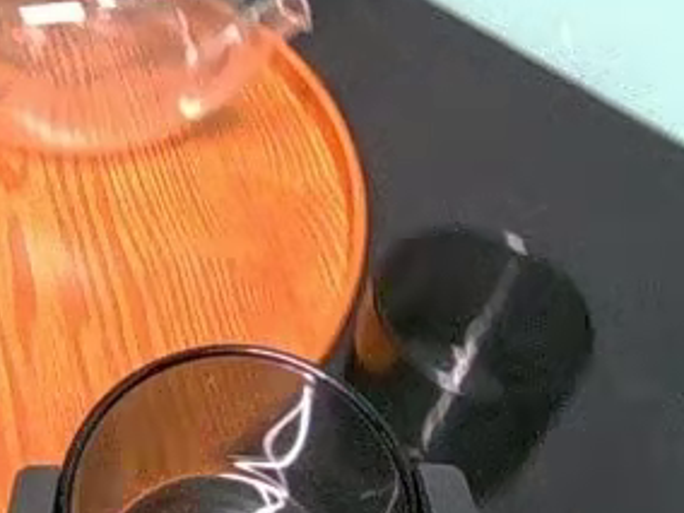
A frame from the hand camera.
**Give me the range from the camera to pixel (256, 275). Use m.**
Roughly 0.350 meters.

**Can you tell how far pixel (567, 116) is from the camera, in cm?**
I'd say 46.6 centimeters.

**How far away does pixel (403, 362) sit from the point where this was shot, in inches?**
It's roughly 10.7 inches from the lens.

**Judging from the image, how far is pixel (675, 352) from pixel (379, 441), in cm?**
Approximately 21.5 centimeters.

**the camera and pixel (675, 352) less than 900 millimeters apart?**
yes

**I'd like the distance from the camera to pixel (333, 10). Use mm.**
Around 499 millimeters.

